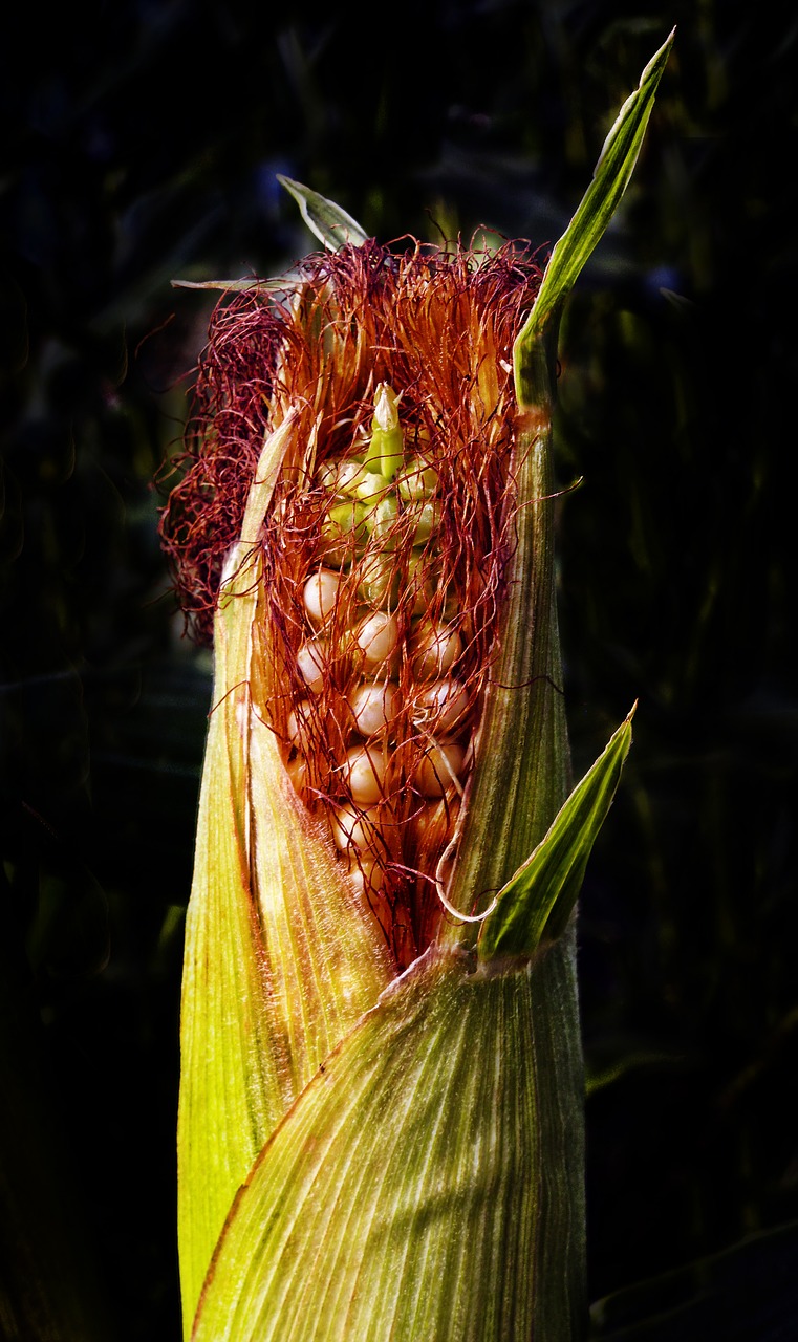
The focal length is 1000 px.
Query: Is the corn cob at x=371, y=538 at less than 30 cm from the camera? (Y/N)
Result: Y
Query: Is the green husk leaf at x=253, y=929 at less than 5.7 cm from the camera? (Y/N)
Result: N
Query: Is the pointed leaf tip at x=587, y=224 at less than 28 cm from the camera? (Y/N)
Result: Y
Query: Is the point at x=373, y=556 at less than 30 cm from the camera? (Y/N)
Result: Y
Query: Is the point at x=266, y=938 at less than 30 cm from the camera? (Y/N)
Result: Y
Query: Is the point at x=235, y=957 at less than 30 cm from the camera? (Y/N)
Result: Y
